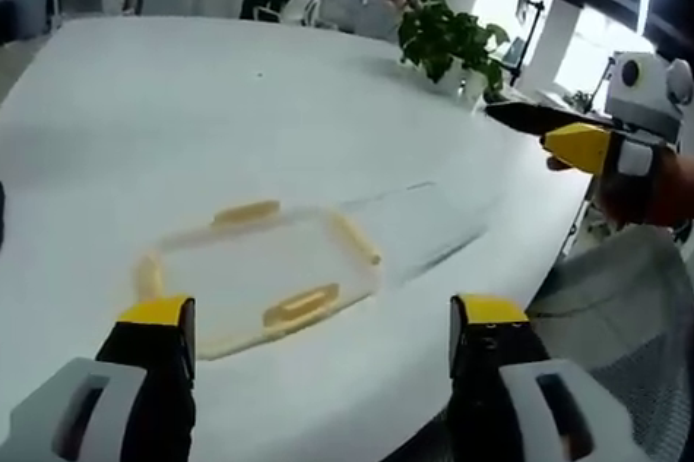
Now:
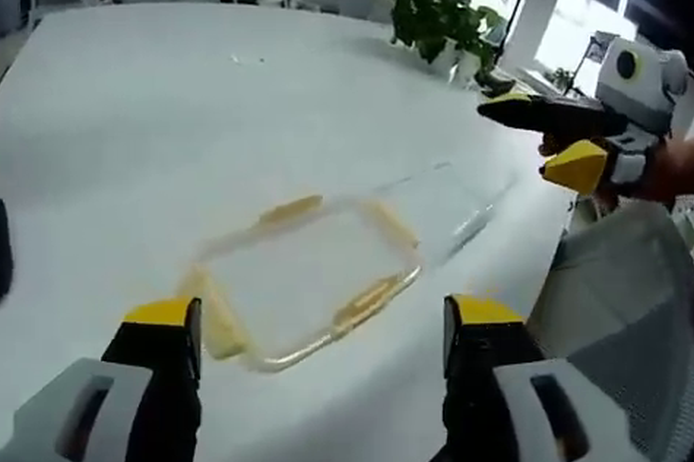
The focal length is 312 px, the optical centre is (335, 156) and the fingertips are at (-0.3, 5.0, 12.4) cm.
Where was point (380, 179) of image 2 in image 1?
[356, 194]
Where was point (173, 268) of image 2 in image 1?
[134, 256]
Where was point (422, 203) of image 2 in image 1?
[390, 221]
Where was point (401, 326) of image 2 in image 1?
[349, 339]
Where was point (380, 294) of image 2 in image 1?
[318, 302]
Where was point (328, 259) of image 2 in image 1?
[278, 264]
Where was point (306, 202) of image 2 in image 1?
[262, 207]
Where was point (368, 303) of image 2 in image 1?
[303, 309]
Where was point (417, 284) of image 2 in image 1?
[373, 298]
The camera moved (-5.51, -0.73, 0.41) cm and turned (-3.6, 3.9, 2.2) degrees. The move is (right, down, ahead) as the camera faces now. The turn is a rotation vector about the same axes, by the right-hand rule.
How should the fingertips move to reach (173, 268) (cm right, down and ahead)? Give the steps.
In image 1: (134, 256)
Lens distortion: too large to triangulate
Depth: about 19.8 cm
Right of the camera: about -12.1 cm
Down from the camera: about 8.3 cm
Offset = (right, down, depth) - fingertips = (-12.1, 8.3, 19.8) - (-0.3, 5.0, 12.4) = (-11.8, 3.3, 7.4) cm
Would the fingertips close on that exact spot? no
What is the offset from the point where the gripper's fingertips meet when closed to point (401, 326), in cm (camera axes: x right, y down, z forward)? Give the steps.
In image 1: (349, 339)
Lens distortion: too large to triangulate
Depth: about 21.4 cm
Right of the camera: about 5.1 cm
Down from the camera: about 13.4 cm
Offset = (right, down, depth) - fingertips = (5.1, 13.4, 21.4) - (-0.3, 5.0, 12.4) = (5.4, 8.4, 9.0) cm
Would the fingertips close on that exact spot? no
